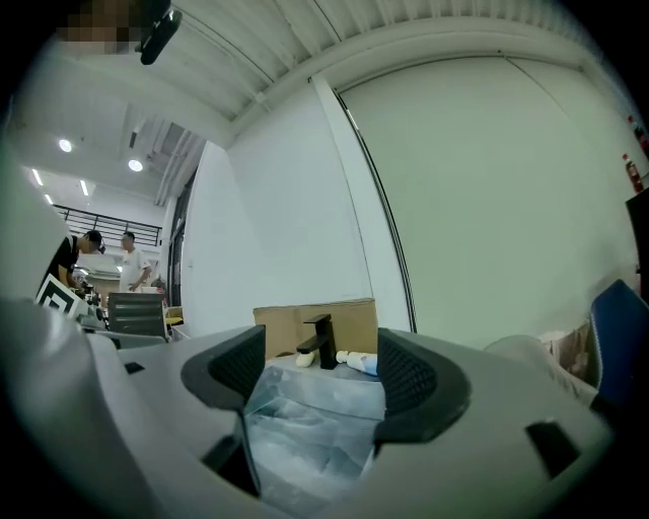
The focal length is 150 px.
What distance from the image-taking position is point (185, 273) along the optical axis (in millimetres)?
1573

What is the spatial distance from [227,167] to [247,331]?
5.799 feet

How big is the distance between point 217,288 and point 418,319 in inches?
51.35

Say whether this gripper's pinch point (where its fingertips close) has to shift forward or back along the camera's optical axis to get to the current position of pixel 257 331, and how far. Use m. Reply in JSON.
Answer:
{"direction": "back", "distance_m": 0.027}

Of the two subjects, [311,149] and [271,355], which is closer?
[271,355]

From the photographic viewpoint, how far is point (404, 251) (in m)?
0.632

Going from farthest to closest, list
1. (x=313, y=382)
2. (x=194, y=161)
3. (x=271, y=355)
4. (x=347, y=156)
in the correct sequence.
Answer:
(x=194, y=161)
(x=271, y=355)
(x=347, y=156)
(x=313, y=382)

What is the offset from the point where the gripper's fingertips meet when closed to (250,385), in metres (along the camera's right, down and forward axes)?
(-0.031, 0.015, -0.044)

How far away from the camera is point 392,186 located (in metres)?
0.684

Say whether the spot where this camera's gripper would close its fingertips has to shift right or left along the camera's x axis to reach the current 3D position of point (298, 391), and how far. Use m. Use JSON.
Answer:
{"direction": "left", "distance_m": 0.074}

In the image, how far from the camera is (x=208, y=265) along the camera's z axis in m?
1.168

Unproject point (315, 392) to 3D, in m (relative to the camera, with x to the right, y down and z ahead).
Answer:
(-0.022, 0.418, 0.376)

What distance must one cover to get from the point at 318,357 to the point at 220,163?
2.065 m

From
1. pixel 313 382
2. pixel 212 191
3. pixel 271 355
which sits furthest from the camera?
pixel 212 191

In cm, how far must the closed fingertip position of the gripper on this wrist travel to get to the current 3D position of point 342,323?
42.7

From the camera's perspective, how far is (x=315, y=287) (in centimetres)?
60.9

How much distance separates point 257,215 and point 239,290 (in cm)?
47.4

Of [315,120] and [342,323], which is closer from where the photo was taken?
[342,323]

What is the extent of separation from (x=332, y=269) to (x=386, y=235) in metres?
0.236

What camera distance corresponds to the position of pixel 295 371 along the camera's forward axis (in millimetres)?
422

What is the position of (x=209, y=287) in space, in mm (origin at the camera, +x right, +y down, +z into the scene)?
(-968, 265, 1118)

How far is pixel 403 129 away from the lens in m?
0.673

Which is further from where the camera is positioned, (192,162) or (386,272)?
(192,162)

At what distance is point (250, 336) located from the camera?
0.073 metres

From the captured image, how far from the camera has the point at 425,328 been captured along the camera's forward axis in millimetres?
545

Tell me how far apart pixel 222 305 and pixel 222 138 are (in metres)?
1.750

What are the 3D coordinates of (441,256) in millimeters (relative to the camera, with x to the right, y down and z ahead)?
(500, 3, 552)
